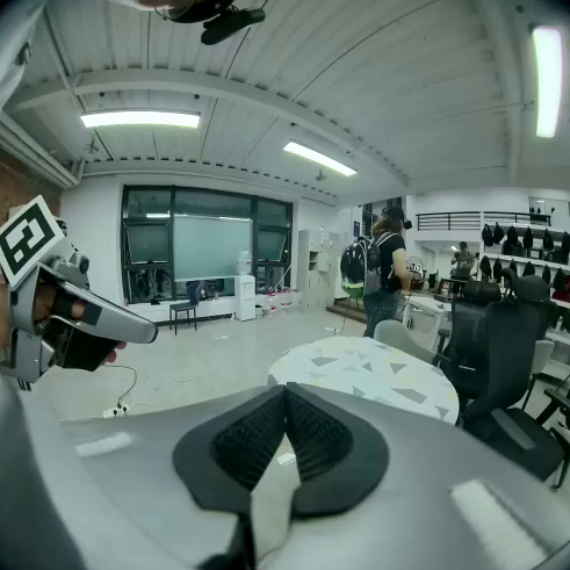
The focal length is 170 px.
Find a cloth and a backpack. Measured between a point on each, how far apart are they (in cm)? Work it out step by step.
Cloth: at (382, 307), depth ~ 121.1 cm
Backpack: at (361, 259), depth ~ 117.6 cm
Gap in the image plane ~ 39.1 cm
Depth gap = 121.1 - 117.6 = 3.5 cm
Distance = sqrt(gap in the image plane**2 + depth gap**2) = sqrt(39.1**2 + 3.5**2) = 39.3 cm
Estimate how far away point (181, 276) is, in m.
3.125
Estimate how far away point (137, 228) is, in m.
2.551
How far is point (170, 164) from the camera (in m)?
2.247
